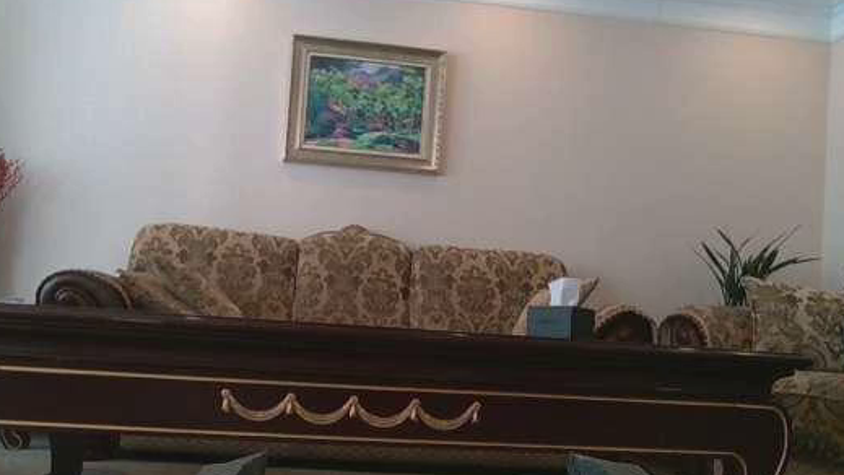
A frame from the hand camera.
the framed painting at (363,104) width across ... 77.9 cm.
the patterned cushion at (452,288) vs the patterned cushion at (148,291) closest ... The patterned cushion at (148,291).
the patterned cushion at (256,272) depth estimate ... 287.3 cm.
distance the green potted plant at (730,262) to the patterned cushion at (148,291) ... 275.2 cm.
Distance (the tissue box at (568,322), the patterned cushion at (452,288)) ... 147.0 cm.
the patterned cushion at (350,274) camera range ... 292.6 cm.
